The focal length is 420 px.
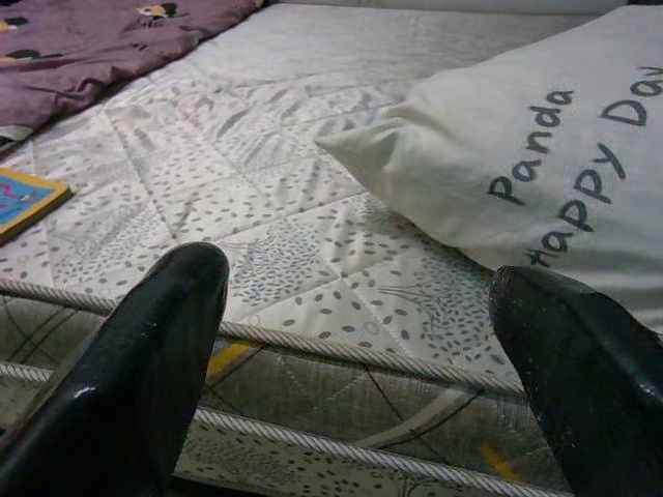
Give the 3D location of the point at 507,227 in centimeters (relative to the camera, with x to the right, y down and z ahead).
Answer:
(11.6, -1.4, 28.2)

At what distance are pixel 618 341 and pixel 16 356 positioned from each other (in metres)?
0.410

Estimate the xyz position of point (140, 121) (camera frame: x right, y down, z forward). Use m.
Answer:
(-0.275, -0.180, 0.601)

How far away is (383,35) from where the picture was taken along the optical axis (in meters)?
1.043

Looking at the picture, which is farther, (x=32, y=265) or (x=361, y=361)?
(x=32, y=265)

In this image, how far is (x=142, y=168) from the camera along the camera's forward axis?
49.1cm

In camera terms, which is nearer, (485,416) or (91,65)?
(485,416)

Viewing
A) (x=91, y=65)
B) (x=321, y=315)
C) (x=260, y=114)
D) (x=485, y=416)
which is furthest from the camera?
(x=91, y=65)

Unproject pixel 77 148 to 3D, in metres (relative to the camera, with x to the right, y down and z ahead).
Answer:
(-0.324, -0.126, 0.533)

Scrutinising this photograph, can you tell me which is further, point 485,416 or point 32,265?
point 32,265

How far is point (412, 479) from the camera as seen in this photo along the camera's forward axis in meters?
0.308

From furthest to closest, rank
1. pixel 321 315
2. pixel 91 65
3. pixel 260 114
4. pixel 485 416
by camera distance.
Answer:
pixel 91 65 → pixel 260 114 → pixel 321 315 → pixel 485 416

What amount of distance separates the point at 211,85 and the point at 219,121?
0.166m

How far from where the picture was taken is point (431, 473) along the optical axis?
29.0cm

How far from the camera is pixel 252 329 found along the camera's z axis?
0.981 feet

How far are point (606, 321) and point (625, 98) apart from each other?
10.39 inches

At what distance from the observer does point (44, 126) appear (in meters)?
0.586

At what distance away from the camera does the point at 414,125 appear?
32.4 cm

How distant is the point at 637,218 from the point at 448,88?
0.160 meters

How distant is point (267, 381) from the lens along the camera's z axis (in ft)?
0.966

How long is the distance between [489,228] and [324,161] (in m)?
0.260

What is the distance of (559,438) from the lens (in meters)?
0.075

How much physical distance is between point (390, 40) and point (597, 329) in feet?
3.507
